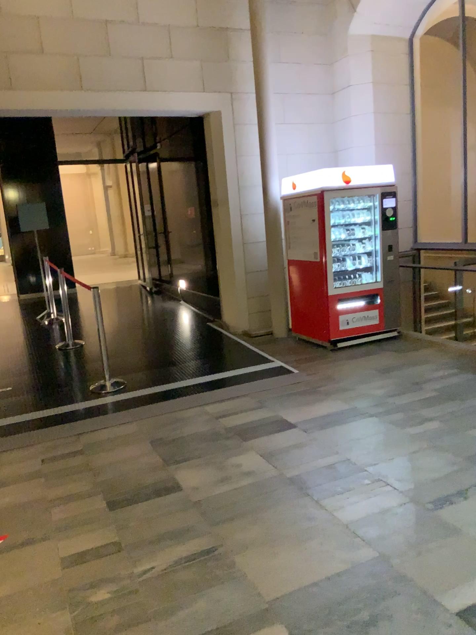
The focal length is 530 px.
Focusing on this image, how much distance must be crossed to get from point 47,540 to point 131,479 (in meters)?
0.70

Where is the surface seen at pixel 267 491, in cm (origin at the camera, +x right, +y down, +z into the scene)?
(18, 106, 309)

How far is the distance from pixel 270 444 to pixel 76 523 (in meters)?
1.41

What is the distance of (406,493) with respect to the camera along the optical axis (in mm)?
2916

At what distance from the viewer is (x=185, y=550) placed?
8.50ft

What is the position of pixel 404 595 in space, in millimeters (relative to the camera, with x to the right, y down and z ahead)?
(687, 1170, 2166)

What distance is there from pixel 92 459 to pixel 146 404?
1124 millimetres

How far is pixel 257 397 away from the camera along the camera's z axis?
4742 millimetres

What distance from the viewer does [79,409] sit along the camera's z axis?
477 cm

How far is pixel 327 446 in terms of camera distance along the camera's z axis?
360cm

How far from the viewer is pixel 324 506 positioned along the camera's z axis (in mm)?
2867

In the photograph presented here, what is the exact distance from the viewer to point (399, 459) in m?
3.32

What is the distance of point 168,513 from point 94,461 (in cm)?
96

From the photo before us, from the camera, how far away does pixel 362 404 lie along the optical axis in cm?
433

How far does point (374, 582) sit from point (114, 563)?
47.8 inches

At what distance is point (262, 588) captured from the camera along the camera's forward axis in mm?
2285

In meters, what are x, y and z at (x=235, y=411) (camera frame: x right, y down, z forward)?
(-0.01, 0.85, 4.44)
